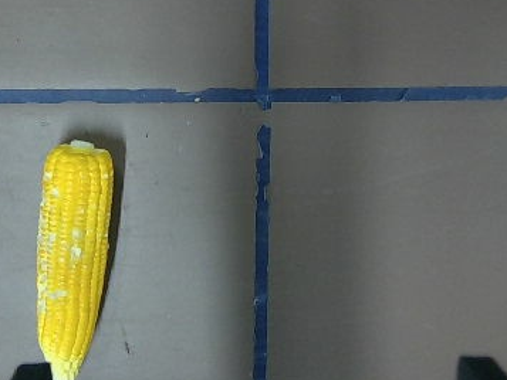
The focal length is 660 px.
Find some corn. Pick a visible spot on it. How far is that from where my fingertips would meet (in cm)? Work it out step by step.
Where the fingertips would meet: pixel (249, 375), depth ≈ 16.0 cm
Corn: pixel (73, 236), depth ≈ 43.7 cm
Ahead = object depth - fingertip depth = 43.7 - 16.0 = 27.7 cm
Right of the fingertips ≈ -9.6 cm
Down from the fingertips ≈ 0.6 cm
Total distance = sqrt(ahead^2 + right^2 + down^2) = sqrt(27.7^2 + (-9.6)^2 + 0.6^2) = 29.3 cm
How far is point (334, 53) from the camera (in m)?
0.470
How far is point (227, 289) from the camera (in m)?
0.500
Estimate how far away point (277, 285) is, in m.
0.500
